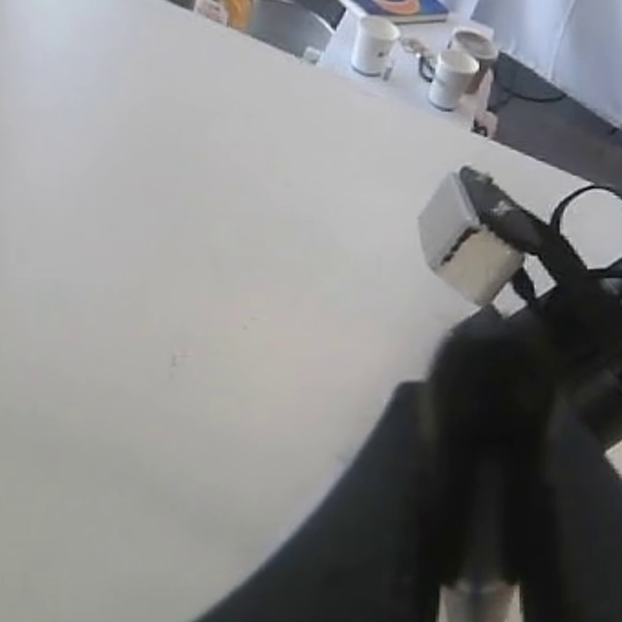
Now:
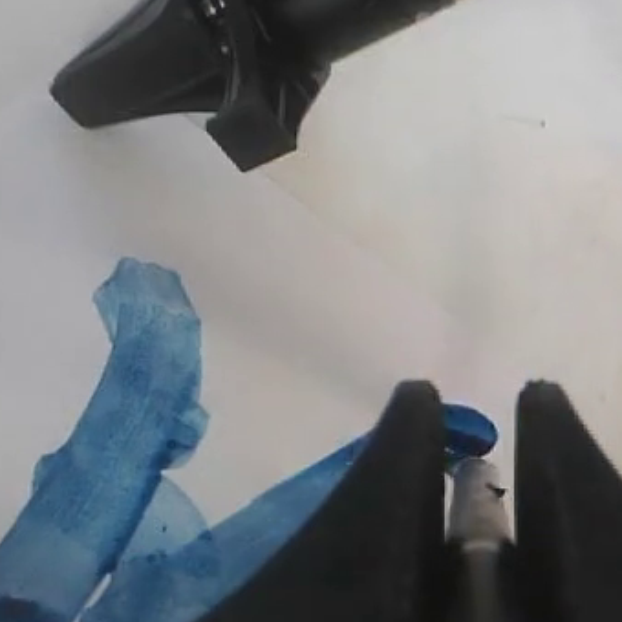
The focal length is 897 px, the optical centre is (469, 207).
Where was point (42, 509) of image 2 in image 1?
out of view
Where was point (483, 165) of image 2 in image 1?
out of view
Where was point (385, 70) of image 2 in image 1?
hidden
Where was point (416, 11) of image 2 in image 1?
out of view
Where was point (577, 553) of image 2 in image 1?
on the gripper
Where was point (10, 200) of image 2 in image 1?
out of view
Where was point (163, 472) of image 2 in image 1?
out of view
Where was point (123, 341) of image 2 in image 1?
out of view
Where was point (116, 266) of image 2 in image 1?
out of view
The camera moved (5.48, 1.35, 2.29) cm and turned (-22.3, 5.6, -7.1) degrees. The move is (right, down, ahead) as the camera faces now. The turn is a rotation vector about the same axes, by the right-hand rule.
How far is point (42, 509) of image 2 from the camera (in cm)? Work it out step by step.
Same point in image 1: out of view, so can't triangulate
Depth by eye ≈ 28.7 cm
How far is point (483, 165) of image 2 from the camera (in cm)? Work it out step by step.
Same point in image 1: out of view, so can't triangulate
Depth by eye ≈ 44.3 cm
